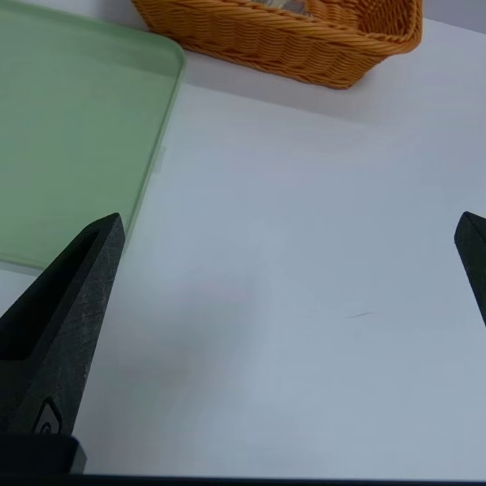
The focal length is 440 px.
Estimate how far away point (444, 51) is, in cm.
51.3
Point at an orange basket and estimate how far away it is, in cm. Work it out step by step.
Location: (320, 49)
Edge pixels: (181, 44), (417, 44)
Span in the image = 417 - 181 = 236 px
Physical span ≈ 22.7 cm
Distance from the camera = focal length × physical span / span in the image = 440 × 22.7 / 236 = 42.3 cm
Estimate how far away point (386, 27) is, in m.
0.441
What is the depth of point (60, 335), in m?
0.079
